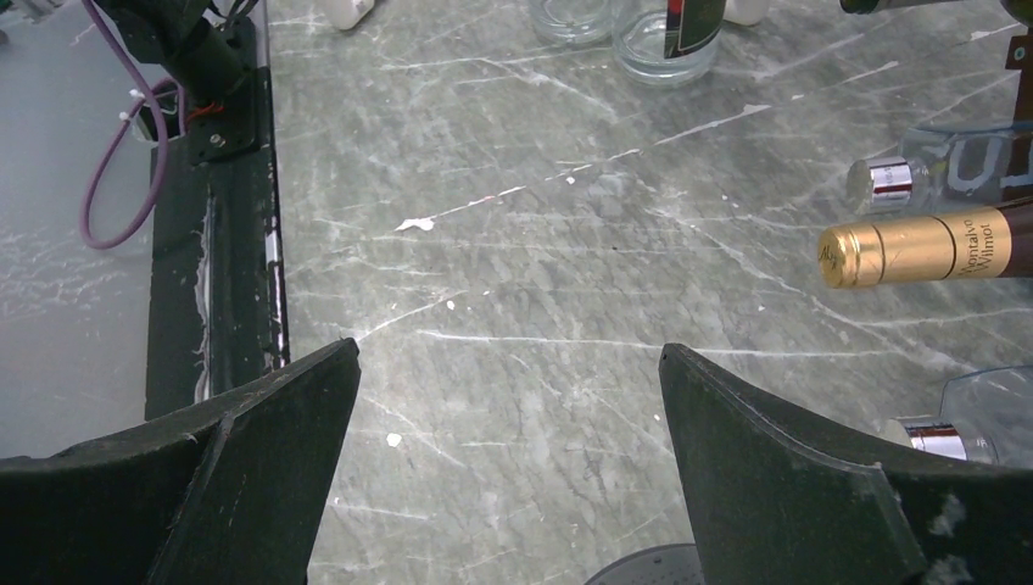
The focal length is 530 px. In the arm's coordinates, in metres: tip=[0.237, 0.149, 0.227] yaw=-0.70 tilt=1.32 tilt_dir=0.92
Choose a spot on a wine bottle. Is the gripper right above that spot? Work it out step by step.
Wine bottle: at (973, 243)
Going straight down, the gripper lands at: (571, 461)
Gap right in the image ≈ 0.176 m
Gap up in the image ≈ 0.061 m
Image right, in the arm's axes = (cos(yaw), sin(yaw)) = (cos(-0.70), sin(-0.70)) = (0.765, -0.644)
Image up, in the arm's axes = (-sin(yaw), cos(yaw)) = (0.644, 0.765)
Move = gap right × image right + gap up × image up = 0.176 × (0.765, -0.644) + 0.061 × (0.644, 0.765) = (0.174, -0.067) m
Goal = tip + move = (0.237, 0.149) + (0.174, -0.067) = (0.411, 0.082) m
Length of the move = √(0.174² + (-0.067)²) = 0.186 m
Lined up (within 0.02 m)? 0.186 ≥ 0.02, so no
